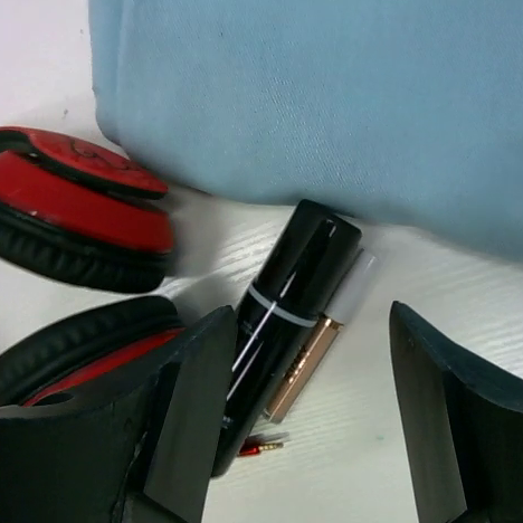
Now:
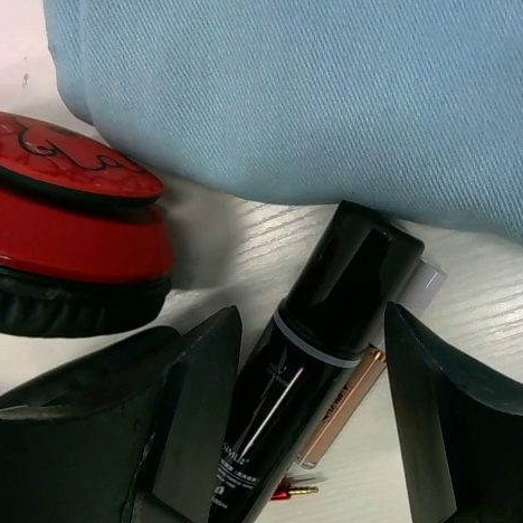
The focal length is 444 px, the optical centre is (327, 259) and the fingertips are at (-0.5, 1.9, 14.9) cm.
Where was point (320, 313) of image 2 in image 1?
[283, 281]
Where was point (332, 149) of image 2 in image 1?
[291, 158]
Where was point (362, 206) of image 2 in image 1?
[315, 202]
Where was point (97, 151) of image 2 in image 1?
[122, 160]
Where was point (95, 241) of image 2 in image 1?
[120, 218]
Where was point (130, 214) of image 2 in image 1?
[145, 206]
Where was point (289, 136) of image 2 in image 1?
[261, 150]
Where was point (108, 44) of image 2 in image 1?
[136, 85]
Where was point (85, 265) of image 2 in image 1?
[112, 232]
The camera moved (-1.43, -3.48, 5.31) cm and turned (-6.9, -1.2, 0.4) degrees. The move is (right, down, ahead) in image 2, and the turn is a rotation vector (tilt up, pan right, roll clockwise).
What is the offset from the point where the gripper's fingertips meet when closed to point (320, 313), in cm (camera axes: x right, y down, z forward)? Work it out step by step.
In image 1: (283, 281)
Lens distortion: small
Corrected for the turn = (283, 281) rotated by (6.9, 1.2, -0.4) degrees = (292, 228)
Parallax in y = 228 - 313 = -85 px
Pixels from centre = 228 - 259 = -31 px
Depth = (focal length · move down - pixels from centre · move ahead) / parallax = (444 · (-3.48) - (-31) · 5.31) / (-85) = (-1545.12 - (-164.61)) / (-85) = -1380.51 / (-85) = 16.2 cm
Right of the camera = (x - centre x) · depth / focal length = (320 - 327) · 16.2 / 444 = -0.3 cm
Down from the camera = (y - centre y) · depth / focal length = (313 - 259) · 16.2 / 444 = 2.0 cm
Offset = (right, down, depth) - fingertips = (-0.3, 2.0, 16.2) - (-0.5, 1.9, 14.9) = (0.2, 0.1, 1.3) cm
Would the fingertips close on that exact spot? maybe
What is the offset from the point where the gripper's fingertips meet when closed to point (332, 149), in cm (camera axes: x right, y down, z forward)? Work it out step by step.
In image 1: (291, 158)
Lens distortion: small
Corrected for the turn = (291, 158) rotated by (6.9, 1.2, -0.4) degrees = (298, 100)
Parallax in y = 100 - 149 = -49 px
Pixels from centre = 100 - 259 = -159 px
Depth = (focal length · move down - pixels from centre · move ahead) / parallax = (444 · (-3.48) - (-159) · 5.31) / (-49) = (-1545.12 - (-844.29)) / (-49) = -700.83 / (-49) = 14.3 cm
Right of the camera = (x - centre x) · depth / focal length = (332 - 327) · 14.3 / 444 = 0.2 cm
Down from the camera = (y - centre y) · depth / focal length = (149 - 259) · 14.3 / 444 = -3.5 cm
Offset = (right, down, depth) - fingertips = (0.2, -3.5, 14.3) - (-0.5, 1.9, 14.9) = (0.7, -5.4, -0.6) cm
Would the fingertips close on that exact spot? no
